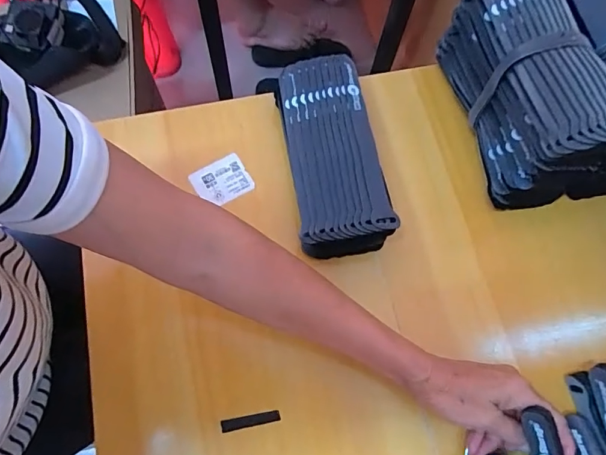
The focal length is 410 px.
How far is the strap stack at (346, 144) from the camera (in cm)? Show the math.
Edges: (323, 56), (353, 254)
Real size ≈ 20.6 cm
Size in pixels = √((353 − 323)² + (254 − 56)²) = 200 px
Depth = focal length × real size / size in pixels = 410 × 20.6 / 200 = 42.2 cm
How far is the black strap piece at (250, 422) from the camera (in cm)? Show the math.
Edges: (220, 427), (280, 415)
Real size ≈ 5.6 cm
Size in pixels = √((280 − 220)² + (427 − 415)²) = 61 px
Depth = focal length × real size / size in pixels = 410 × 5.6 / 61 = 37.6 cm
